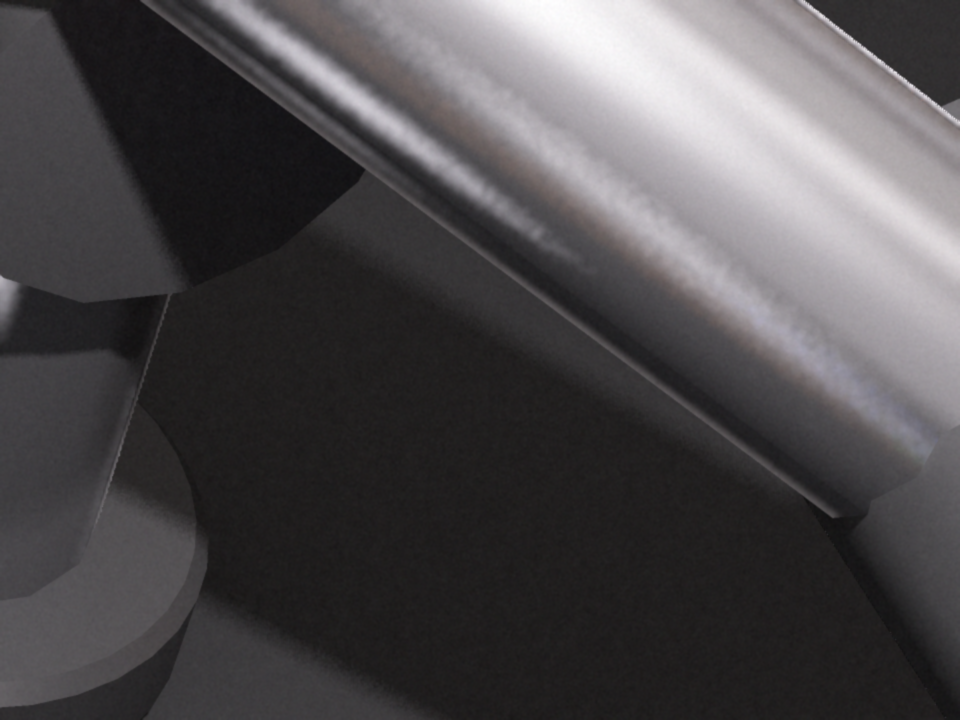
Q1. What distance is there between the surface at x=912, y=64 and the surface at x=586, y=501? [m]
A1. 0.245 m

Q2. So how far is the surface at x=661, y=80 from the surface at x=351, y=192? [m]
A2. 0.391 m

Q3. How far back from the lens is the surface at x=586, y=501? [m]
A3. 1.161 m

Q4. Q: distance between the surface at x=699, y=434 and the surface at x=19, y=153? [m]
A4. 0.336 m

